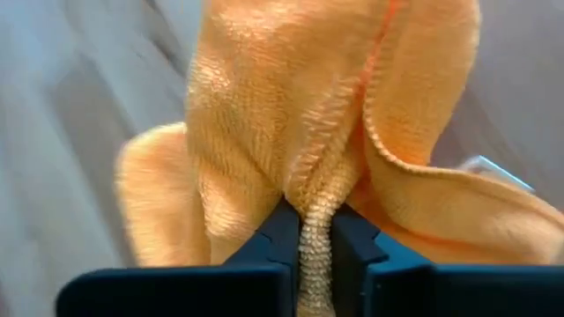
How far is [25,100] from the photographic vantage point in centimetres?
16.3

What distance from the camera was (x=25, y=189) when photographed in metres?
0.164

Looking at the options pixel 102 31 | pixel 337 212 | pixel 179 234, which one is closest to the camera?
pixel 337 212

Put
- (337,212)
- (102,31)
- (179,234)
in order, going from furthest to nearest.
(102,31) → (179,234) → (337,212)

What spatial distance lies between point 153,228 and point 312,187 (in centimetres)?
8.3

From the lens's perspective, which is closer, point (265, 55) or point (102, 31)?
point (265, 55)

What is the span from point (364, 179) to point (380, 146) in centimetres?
1.3

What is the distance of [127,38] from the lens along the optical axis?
0.476 ft

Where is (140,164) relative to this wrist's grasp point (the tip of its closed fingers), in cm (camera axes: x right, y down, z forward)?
(-7.9, -1.6, 2.4)

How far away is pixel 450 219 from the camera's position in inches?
3.67

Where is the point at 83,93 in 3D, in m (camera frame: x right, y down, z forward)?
(-0.110, -0.035, 0.153)

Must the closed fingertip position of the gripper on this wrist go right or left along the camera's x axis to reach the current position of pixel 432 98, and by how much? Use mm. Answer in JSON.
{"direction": "right", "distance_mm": 37}

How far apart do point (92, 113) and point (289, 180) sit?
0.125 metres

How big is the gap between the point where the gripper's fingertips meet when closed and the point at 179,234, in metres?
0.063

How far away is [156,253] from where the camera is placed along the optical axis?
0.126 meters

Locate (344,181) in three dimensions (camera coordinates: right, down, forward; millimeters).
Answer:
(18, 7, 90)

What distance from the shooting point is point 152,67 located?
14.2cm

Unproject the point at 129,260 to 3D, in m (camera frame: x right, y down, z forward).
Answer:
(-0.082, 0.052, 0.147)

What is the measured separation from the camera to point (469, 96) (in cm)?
10.9

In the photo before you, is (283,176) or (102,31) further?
(102,31)

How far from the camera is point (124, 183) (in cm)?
13.4

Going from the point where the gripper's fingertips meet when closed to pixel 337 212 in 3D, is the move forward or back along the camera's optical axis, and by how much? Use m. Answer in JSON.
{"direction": "back", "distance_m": 0.023}

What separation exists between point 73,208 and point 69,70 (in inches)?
2.96

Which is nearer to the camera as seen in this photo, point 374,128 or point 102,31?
point 374,128

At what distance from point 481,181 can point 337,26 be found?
0.218ft

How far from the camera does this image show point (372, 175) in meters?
0.095
